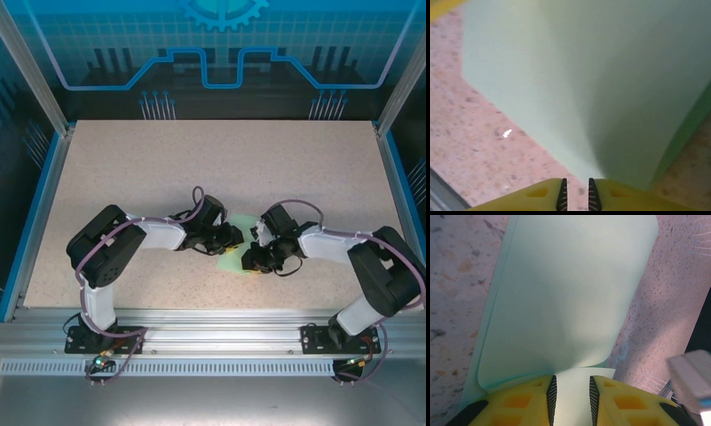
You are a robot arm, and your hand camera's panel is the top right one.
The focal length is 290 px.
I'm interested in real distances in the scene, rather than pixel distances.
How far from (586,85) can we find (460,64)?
75mm

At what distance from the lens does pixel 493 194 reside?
0.584 feet

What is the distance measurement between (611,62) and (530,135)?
57 mm

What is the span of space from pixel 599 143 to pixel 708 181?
0.034 metres

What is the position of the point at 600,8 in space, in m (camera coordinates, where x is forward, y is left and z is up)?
(0.074, -0.008, 0.026)

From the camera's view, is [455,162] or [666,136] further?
[455,162]

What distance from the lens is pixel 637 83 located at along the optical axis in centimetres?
7.7

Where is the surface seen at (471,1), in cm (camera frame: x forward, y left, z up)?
(11.0, 3.9, 4.1)

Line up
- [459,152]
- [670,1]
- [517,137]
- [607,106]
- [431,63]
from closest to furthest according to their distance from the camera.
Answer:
[670,1] < [607,106] < [517,137] < [431,63] < [459,152]

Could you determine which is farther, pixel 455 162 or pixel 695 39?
pixel 455 162

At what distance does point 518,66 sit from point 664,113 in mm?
57

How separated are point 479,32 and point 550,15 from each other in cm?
4.2

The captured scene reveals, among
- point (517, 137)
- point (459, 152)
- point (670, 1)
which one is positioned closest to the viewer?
point (670, 1)

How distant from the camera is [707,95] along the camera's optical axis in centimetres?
6.6

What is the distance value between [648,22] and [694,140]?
0.105 feet

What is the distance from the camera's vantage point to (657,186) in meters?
0.088

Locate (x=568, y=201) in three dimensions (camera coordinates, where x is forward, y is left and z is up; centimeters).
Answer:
(12.5, 0.1, -4.1)

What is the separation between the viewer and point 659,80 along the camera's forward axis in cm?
7.2

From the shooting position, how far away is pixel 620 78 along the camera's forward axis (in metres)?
0.080

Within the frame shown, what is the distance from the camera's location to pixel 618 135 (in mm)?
90

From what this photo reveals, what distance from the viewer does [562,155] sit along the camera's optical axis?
4.46 inches

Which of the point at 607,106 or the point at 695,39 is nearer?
the point at 695,39

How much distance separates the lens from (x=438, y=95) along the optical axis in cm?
17.0
